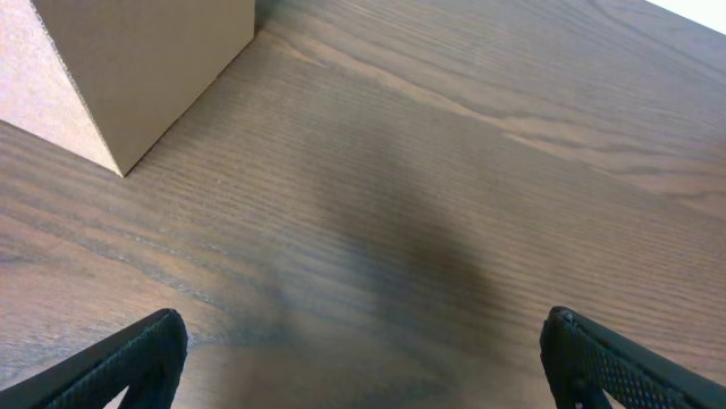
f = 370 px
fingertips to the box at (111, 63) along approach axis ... 7.9 centimeters
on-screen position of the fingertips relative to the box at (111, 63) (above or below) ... below
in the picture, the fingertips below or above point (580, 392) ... above
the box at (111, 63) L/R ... left
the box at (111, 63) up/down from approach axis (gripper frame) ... up by 6.2 centimeters
